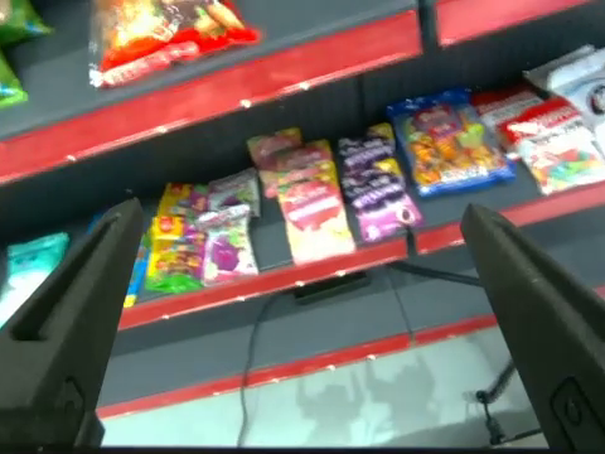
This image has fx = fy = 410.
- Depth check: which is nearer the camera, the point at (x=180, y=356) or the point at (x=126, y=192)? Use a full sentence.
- Between the point at (x=126, y=192) and the point at (x=180, y=356), the nearer to the camera turns out to be the point at (x=126, y=192).
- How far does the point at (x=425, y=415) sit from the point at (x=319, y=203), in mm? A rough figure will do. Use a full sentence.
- The distance from the point at (x=319, y=203) to the point at (x=425, y=415) is 617 millimetres.
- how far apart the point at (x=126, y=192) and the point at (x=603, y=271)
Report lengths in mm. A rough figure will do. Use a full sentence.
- Measured point to point, the point at (x=126, y=192) and the point at (x=603, y=271) are 1154 millimetres apart.
